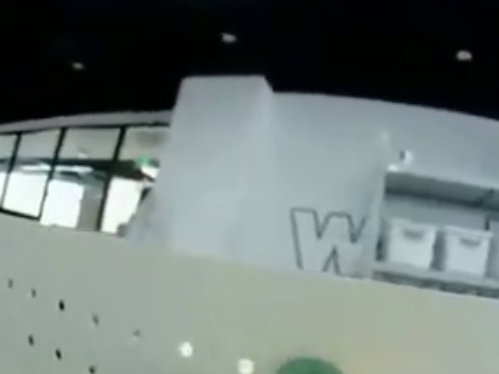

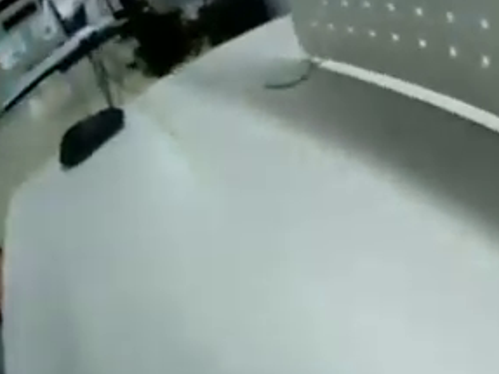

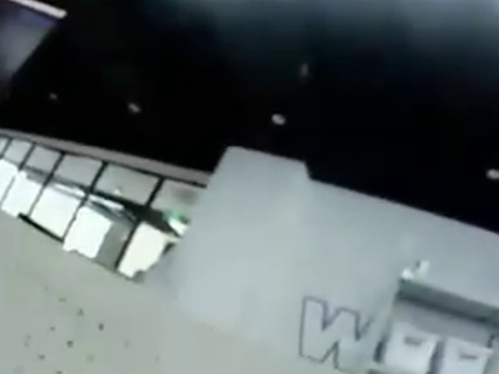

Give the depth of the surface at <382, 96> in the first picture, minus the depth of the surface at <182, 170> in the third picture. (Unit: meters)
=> -1.32 metres
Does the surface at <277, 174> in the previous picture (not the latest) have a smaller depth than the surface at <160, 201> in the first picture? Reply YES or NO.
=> YES
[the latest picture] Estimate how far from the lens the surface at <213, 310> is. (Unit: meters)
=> 2.67 metres
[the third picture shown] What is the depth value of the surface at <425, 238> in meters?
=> 2.53 metres
